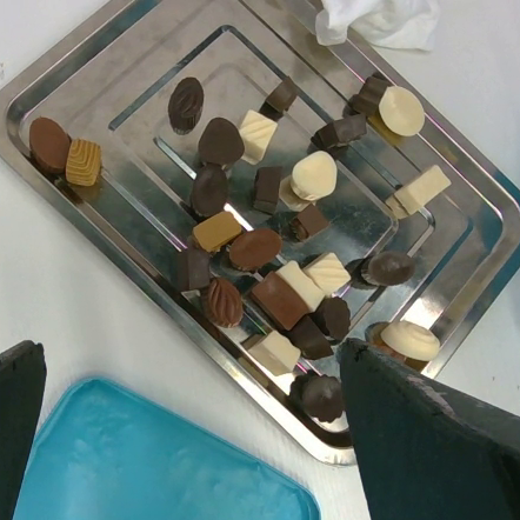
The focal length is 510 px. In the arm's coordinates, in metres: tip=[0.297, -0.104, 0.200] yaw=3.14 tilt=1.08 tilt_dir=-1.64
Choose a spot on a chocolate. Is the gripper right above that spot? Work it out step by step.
Chocolate: at (187, 94)
Spot straight below the gripper: (156, 368)
Offset right in the image ≈ 0.020 m
Offset up in the image ≈ 0.189 m
Image right, in the arm's axes = (cos(yaw), sin(yaw)) = (cos(3.14), sin(3.14)) = (-1.000, 0.002)
Image up, in the arm's axes = (-sin(yaw), cos(yaw)) = (-0.002, -1.000)
Move = offset right · image right + offset up · image up = 0.020 · (-1.000, 0.002) + 0.189 · (-0.002, -1.000) = (-0.020, -0.189) m
Target = tip + move = (0.297, -0.104) + (-0.020, -0.189) = (0.277, -0.293) m
Distance to move = √((-0.020)² + (-0.189)²) = 0.190 m
Lined up (within 0.02 m)? 0.190 ≥ 0.02, so no
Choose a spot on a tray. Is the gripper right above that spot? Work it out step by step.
Tray: at (239, 44)
Spot straight below the gripper: (156, 368)
Offset right in the image ≈ 0.060 m
Offset up in the image ≈ 0.240 m
Image right, in the arm's axes = (cos(yaw), sin(yaw)) = (cos(3.14), sin(3.14)) = (-1.000, 0.002)
Image up, in the arm's axes = (-sin(yaw), cos(yaw)) = (-0.002, -1.000)
Move = offset right · image right + offset up · image up = 0.060 · (-1.000, 0.002) + 0.240 · (-0.002, -1.000) = (-0.060, -0.240) m
Target = tip + move = (0.297, -0.104) + (-0.060, -0.240) = (0.237, -0.344) m
Distance to move = √((-0.060)² + (-0.240)²) = 0.247 m
Lined up (within 0.02 m)? 0.247 ≥ 0.02, so no
